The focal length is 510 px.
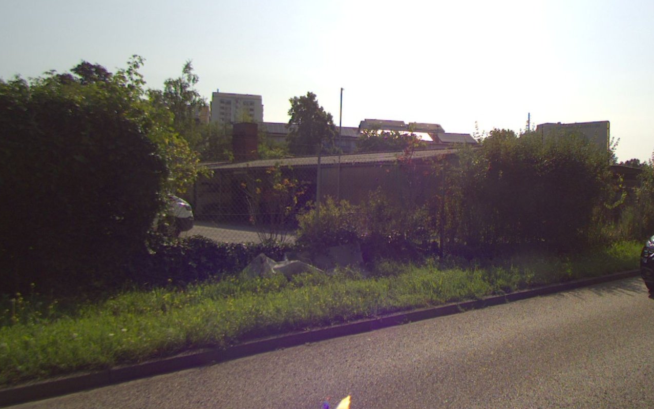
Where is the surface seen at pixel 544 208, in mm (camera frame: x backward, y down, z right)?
(-11849, 103, 5255)

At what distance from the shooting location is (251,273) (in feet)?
25.0

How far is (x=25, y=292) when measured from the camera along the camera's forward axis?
6590mm

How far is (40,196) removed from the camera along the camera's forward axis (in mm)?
6623

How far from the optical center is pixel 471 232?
36.3ft

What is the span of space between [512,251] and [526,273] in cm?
331

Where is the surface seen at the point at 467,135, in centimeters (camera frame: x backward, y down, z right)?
(-1100, -146, 312)

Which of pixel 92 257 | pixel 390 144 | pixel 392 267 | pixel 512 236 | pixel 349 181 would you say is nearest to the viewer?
pixel 92 257

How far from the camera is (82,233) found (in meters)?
6.89

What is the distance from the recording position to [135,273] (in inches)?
283

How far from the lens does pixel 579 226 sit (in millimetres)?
12003

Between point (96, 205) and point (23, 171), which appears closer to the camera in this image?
point (23, 171)

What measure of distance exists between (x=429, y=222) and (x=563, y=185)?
434 cm

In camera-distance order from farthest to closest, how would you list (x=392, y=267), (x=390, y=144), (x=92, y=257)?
(x=390, y=144) → (x=392, y=267) → (x=92, y=257)

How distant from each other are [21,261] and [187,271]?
201cm

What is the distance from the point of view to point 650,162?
16.1 m

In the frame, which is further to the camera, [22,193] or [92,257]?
[92,257]

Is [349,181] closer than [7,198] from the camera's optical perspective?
No

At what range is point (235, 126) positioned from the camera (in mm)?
37016

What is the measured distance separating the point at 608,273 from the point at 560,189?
8.62 ft

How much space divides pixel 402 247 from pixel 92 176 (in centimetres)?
548

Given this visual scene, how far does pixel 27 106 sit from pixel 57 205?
3.96 feet

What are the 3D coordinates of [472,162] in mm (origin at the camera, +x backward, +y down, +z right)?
(-11045, -904, 3258)
